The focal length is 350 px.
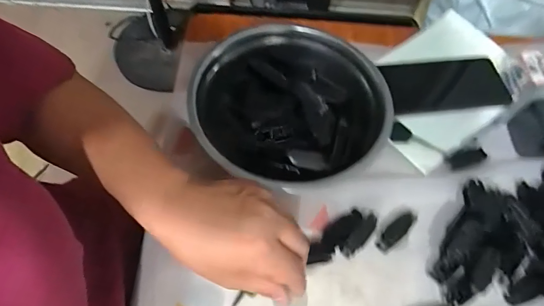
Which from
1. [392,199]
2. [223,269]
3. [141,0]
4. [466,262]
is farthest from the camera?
[141,0]

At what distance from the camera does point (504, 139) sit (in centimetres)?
41.2

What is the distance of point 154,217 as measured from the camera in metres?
0.250

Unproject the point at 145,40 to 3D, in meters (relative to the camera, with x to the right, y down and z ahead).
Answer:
(-0.416, -0.369, 1.160)

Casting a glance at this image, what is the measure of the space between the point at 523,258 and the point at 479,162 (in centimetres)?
10.6

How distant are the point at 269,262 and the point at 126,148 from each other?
141mm

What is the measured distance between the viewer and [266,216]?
0.782ft

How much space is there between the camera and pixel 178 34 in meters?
1.170

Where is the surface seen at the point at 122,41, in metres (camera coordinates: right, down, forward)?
(-0.498, -0.371, 1.175)

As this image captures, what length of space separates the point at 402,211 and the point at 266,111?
0.584ft

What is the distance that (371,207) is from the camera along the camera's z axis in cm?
37.0

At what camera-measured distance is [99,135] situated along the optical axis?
0.918 ft

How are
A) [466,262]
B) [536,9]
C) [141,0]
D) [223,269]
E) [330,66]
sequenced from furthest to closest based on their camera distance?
[141,0], [536,9], [330,66], [466,262], [223,269]

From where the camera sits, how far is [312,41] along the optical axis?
41.2 cm

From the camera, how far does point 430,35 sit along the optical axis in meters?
0.470

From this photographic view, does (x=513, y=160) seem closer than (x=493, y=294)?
No

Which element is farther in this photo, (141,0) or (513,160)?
(141,0)

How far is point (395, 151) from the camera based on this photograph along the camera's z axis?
40.1 centimetres

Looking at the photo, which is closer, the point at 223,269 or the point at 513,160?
the point at 223,269

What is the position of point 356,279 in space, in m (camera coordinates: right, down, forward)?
(0.080, 0.121, 0.337)

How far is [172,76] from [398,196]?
973 mm

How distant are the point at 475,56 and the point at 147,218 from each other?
44.3 centimetres

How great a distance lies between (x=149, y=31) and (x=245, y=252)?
1099mm
